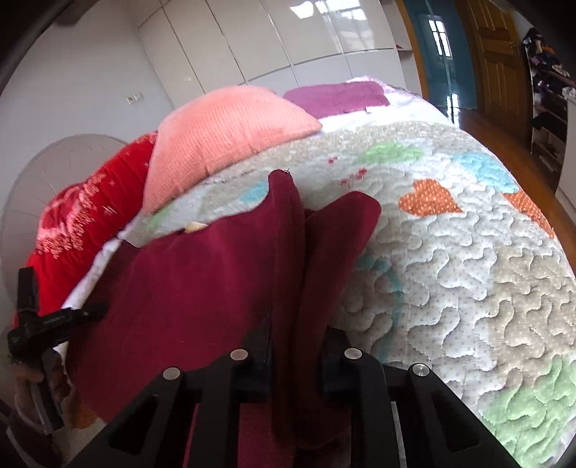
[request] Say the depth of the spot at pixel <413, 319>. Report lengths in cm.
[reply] about 11.7 centimetres
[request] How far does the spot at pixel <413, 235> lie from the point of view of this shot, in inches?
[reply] about 6.2 inches
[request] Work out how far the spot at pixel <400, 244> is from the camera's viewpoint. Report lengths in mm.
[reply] about 157 millimetres
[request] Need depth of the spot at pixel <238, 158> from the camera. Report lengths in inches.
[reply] about 16.3 inches
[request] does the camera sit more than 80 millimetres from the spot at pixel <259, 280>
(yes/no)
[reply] yes
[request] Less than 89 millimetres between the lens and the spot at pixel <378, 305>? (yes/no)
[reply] no
